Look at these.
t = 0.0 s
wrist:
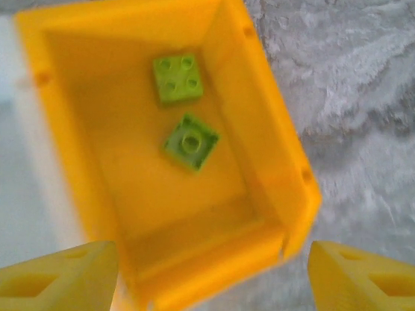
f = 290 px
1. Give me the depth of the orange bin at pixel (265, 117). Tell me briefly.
It's roughly 17.1 cm from the lens.
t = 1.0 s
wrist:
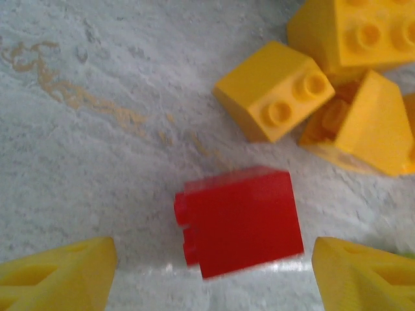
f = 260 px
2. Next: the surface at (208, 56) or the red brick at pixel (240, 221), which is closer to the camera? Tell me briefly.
The red brick at pixel (240, 221), by the look of it.
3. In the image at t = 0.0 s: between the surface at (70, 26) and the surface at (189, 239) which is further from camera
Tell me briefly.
The more distant is the surface at (189, 239).
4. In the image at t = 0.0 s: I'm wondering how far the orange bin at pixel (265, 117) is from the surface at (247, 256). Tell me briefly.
Just about 8.6 cm.
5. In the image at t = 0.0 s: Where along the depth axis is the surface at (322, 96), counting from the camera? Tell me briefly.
The camera is 26.5 cm from the surface at (322, 96).
